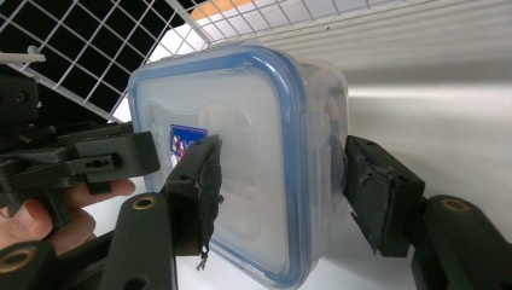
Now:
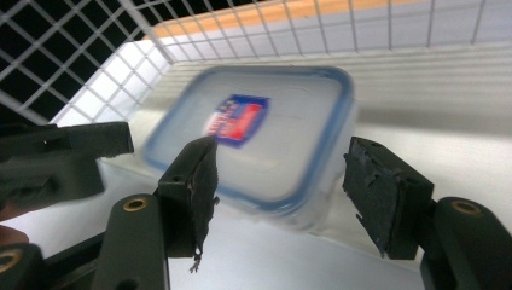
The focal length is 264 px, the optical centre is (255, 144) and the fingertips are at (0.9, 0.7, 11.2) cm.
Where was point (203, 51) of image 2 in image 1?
[238, 26]
